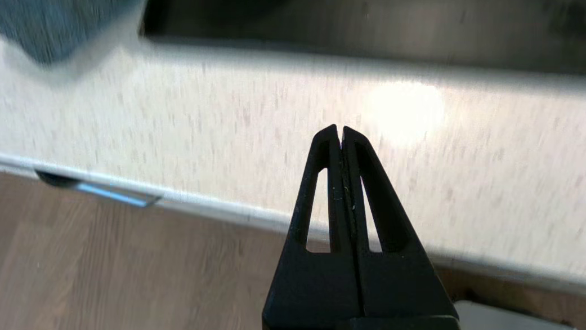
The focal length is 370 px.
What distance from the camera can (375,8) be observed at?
277mm

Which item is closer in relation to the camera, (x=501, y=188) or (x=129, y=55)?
(x=501, y=188)

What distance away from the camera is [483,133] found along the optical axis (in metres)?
0.249

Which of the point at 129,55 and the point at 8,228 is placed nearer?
the point at 129,55

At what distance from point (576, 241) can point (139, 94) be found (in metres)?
0.328

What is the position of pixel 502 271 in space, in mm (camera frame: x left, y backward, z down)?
(-139, -237, 70)

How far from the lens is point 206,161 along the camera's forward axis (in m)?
0.276

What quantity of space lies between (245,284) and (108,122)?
34.71 inches

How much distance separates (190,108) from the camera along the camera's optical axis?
28.7 cm

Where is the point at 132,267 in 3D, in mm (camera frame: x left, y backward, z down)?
(490, -1154, 313)

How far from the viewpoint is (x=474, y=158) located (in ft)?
0.810

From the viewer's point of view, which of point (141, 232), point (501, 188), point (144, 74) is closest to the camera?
point (501, 188)

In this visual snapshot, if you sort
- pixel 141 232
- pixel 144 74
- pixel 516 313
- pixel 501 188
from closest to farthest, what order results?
1. pixel 501 188
2. pixel 144 74
3. pixel 516 313
4. pixel 141 232

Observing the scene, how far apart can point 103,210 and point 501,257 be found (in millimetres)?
1220

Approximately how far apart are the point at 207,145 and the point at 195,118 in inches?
0.95

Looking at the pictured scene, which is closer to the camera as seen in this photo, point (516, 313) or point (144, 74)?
point (144, 74)

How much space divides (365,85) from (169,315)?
3.503 feet

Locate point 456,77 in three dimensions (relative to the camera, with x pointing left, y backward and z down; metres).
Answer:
(-0.119, -0.259, -0.064)

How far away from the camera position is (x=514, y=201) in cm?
23.7

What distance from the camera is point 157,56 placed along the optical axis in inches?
11.81

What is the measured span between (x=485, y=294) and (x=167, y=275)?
89.9 centimetres

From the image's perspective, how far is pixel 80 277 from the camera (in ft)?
3.859

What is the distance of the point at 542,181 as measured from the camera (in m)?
0.237
